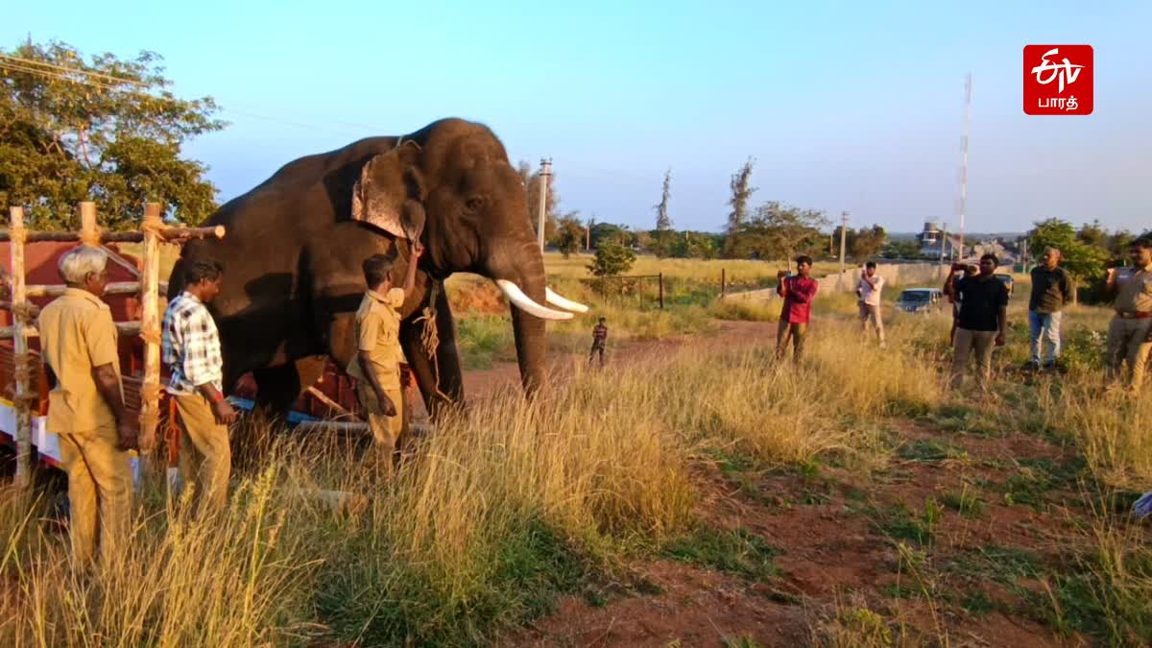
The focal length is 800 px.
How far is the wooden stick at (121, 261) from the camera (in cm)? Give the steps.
Endpoints: (102, 246), (141, 274)
True size ≈ 38.7 cm
Apparent size = √((141 − 102)² + (274 − 246)²) = 48 px
Depth = focal length × true size / apparent size = 800 × 38.7 / 48 = 645.0 cm
